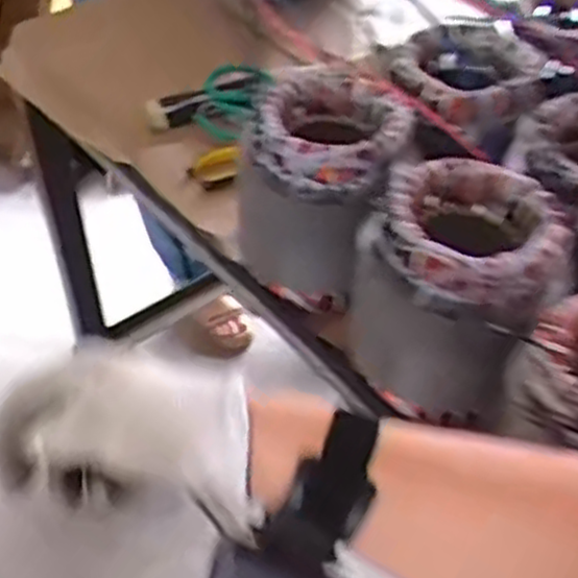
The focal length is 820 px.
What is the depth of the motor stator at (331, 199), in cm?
73.7
